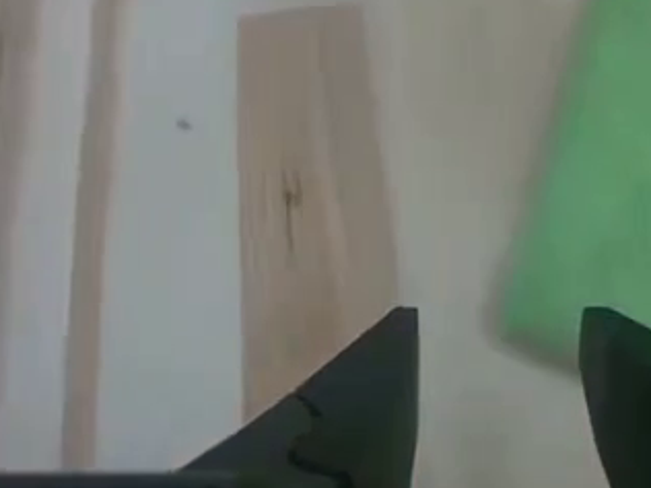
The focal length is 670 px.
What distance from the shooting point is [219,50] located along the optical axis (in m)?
0.195

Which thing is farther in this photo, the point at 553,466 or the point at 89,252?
the point at 89,252

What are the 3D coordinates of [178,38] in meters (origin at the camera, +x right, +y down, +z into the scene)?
(-0.042, -0.060, 0.199)

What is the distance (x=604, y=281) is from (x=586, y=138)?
3.8 cm

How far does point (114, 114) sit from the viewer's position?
0.195m

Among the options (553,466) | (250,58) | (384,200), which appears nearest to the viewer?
(553,466)

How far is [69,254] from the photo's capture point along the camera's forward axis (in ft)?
0.604

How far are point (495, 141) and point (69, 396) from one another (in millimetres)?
122

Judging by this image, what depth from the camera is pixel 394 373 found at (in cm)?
8.0

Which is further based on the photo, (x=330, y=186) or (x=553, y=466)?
(x=330, y=186)

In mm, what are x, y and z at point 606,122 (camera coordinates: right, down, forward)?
(74, -32, 165)

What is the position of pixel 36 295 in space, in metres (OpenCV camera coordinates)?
(-0.071, 0.013, 0.182)

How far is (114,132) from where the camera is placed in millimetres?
193

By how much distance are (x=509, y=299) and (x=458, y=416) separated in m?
0.030

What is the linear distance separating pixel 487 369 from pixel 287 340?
0.048 metres

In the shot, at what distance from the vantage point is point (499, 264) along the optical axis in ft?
0.524

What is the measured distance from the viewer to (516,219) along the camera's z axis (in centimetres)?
16.2

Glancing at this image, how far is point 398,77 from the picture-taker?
18.1cm

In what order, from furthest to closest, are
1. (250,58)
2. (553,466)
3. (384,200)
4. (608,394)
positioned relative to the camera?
(250,58), (384,200), (553,466), (608,394)

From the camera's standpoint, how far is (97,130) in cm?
19.4

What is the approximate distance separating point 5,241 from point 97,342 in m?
0.040

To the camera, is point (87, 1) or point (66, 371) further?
point (87, 1)

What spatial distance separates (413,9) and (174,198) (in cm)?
8.4
